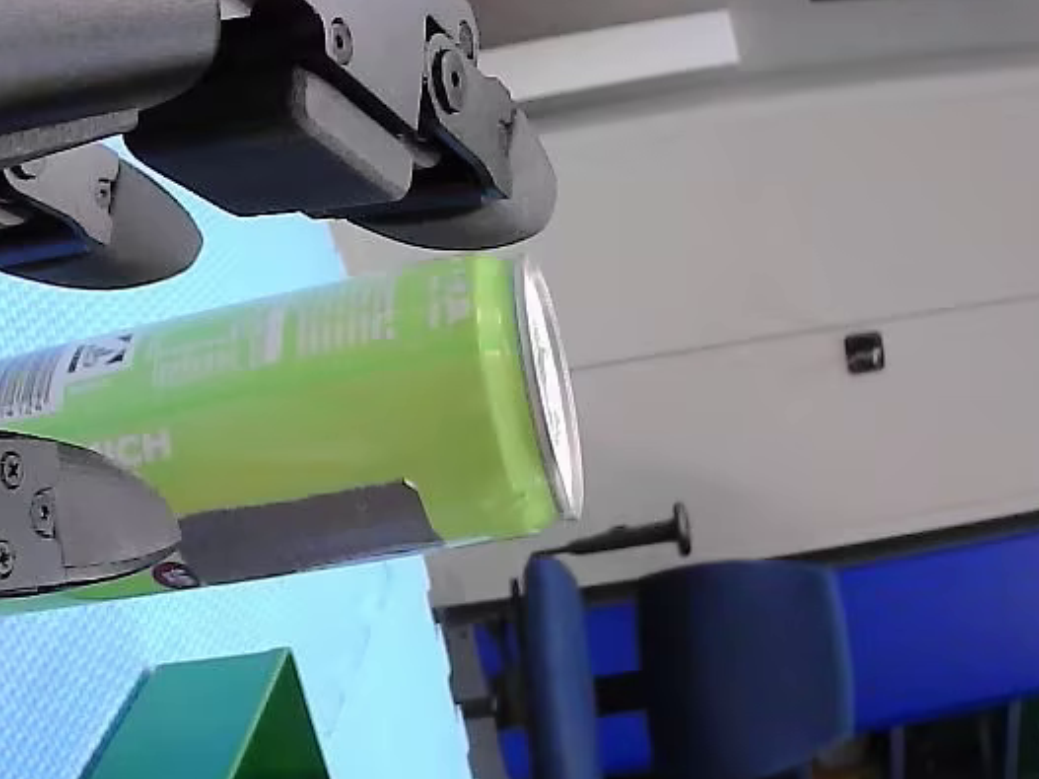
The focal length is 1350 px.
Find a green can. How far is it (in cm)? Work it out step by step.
Position in the image: (361, 417)
Edges: (218, 311), (277, 573)
Size in the image = sqrt((277 - 218)^2 + (573 - 311)^2) = 269 px
Physical size: about 5.3 cm
Distance = focal length * physical size / size in the image = 1350 * 5.3 / 269 = 26.6 cm
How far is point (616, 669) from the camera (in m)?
2.540
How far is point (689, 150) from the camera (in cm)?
233.7
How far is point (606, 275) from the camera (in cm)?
240.8
